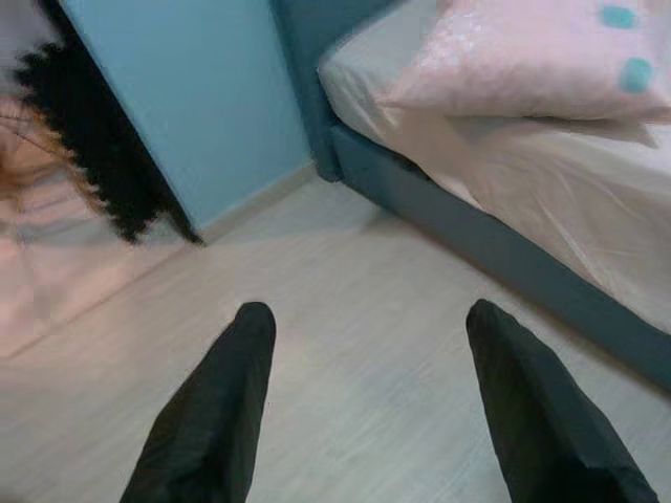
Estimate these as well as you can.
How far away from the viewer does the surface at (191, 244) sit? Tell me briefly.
123.8 cm from the camera.
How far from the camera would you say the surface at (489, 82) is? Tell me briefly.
That's 60.4 cm.
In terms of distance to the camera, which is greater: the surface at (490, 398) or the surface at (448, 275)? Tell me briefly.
The surface at (448, 275), it's more distant.
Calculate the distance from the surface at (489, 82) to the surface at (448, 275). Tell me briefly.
It comes to 49.5 cm.
